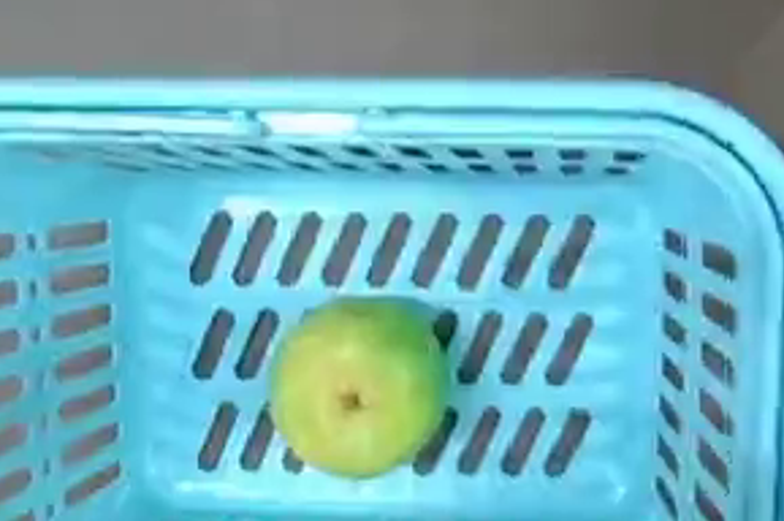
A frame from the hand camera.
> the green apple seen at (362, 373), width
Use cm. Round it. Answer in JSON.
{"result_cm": 8}
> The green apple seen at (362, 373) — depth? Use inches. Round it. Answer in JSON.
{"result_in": 18}
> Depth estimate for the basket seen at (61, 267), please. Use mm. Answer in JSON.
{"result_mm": 456}
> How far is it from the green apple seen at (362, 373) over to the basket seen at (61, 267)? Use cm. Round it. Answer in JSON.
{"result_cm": 14}
